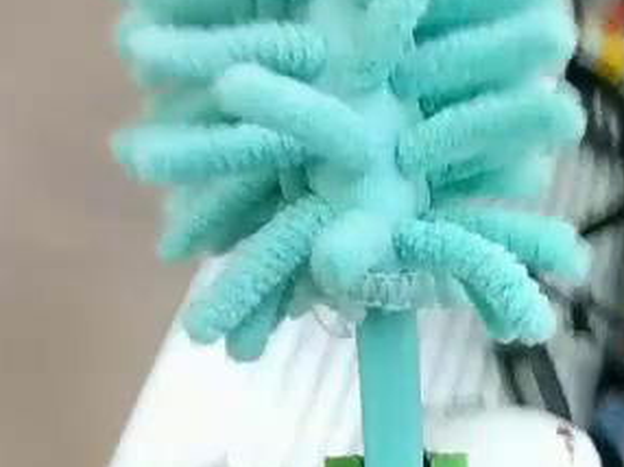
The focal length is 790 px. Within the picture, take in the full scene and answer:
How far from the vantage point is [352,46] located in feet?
0.367

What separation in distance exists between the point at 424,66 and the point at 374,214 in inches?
0.91

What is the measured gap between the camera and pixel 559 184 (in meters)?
1.002

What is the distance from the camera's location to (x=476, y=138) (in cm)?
11.4

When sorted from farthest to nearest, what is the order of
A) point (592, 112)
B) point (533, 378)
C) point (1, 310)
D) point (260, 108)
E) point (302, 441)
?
point (592, 112) → point (533, 378) → point (302, 441) → point (1, 310) → point (260, 108)

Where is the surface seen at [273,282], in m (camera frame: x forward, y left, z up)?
(0.118, 0.006, -0.007)

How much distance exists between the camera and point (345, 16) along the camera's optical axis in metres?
0.113

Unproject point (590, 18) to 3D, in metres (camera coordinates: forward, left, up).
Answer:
(1.062, -0.389, 0.315)

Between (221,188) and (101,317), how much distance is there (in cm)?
43.2

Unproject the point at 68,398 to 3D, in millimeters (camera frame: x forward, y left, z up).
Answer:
(499, 162, -105)

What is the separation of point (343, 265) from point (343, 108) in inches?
0.87

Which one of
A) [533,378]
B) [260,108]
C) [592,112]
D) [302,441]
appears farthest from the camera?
[592,112]

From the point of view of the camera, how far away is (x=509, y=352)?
2.776ft

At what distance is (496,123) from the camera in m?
0.113

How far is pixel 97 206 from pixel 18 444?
17.7 centimetres

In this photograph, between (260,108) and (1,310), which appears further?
(1,310)

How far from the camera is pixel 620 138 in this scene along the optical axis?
108.0cm

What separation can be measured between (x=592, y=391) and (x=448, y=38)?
86.4cm

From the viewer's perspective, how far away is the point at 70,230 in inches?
21.32

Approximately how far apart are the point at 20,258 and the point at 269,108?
45.3 cm

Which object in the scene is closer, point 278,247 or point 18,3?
point 278,247

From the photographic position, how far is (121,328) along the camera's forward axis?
532mm

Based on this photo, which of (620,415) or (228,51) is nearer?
(228,51)
